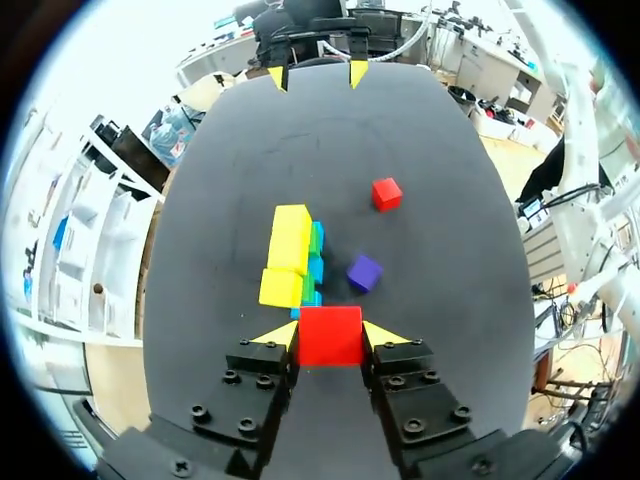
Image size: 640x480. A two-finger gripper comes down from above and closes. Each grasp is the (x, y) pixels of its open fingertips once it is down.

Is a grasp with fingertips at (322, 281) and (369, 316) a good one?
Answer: No

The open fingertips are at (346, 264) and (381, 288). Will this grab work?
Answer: Yes

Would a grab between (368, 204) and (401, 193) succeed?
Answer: Yes

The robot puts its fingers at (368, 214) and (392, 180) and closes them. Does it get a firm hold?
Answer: Yes

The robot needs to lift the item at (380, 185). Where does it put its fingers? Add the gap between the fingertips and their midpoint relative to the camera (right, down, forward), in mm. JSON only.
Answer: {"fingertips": [[367, 208], [403, 190]], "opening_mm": 62, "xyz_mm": [79, -63, 283]}

